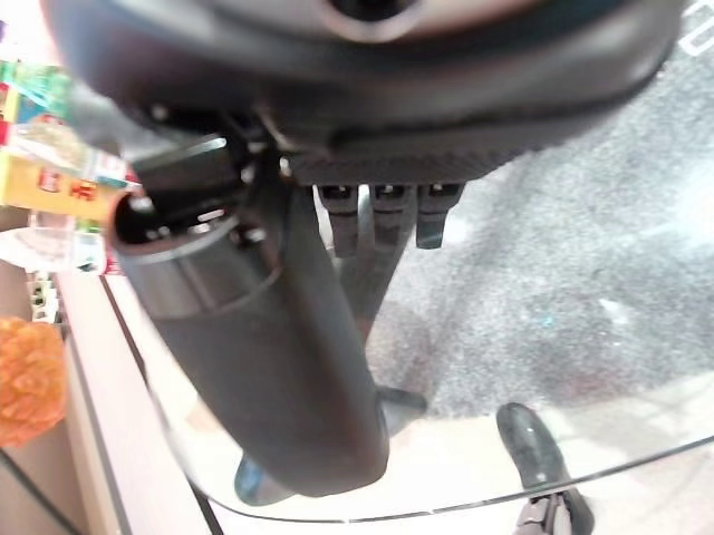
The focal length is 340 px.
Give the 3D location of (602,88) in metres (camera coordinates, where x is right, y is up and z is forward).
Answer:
(0.033, 0.025, 0.044)

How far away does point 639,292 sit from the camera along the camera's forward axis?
0.434 metres

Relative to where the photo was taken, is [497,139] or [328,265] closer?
[497,139]

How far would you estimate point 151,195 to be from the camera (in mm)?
53

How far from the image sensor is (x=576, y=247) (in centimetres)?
47.8

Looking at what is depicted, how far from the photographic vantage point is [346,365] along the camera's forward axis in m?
0.078

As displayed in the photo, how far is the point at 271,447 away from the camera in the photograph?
0.251ft

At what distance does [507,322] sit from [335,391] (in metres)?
0.508

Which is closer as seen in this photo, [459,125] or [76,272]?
[459,125]

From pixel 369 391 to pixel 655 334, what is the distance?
1.638ft

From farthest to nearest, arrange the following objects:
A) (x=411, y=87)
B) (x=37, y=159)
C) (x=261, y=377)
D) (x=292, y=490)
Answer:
(x=37, y=159), (x=292, y=490), (x=261, y=377), (x=411, y=87)

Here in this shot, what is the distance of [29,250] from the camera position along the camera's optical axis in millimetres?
404

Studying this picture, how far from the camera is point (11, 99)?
0.372m

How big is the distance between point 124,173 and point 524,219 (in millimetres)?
561

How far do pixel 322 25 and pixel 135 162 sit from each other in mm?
33

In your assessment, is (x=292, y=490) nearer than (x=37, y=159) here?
Yes

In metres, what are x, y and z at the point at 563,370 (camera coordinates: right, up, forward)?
(0.293, -0.132, 0.476)

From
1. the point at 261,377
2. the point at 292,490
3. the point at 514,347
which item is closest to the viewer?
the point at 261,377

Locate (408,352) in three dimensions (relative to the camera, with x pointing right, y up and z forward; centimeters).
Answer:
(9.6, -13.8, 61.9)

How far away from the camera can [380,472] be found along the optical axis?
0.100m

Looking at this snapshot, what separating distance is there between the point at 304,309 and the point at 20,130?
0.507 m

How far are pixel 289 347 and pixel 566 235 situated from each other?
53.2 centimetres

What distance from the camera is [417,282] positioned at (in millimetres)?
626
